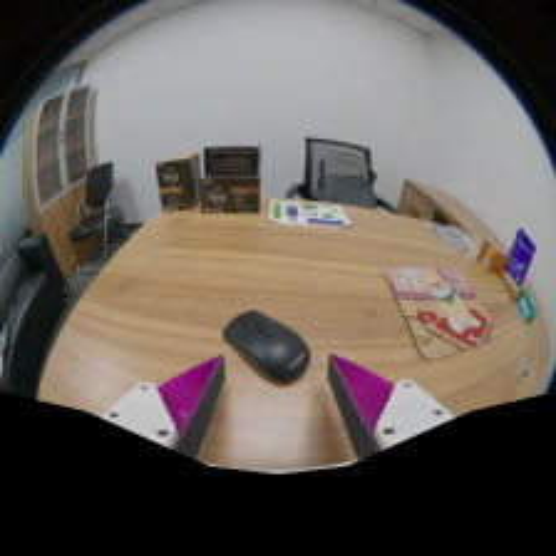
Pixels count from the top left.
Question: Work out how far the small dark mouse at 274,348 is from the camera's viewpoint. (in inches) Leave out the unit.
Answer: 8.6

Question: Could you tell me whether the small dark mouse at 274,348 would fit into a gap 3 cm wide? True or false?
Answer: false

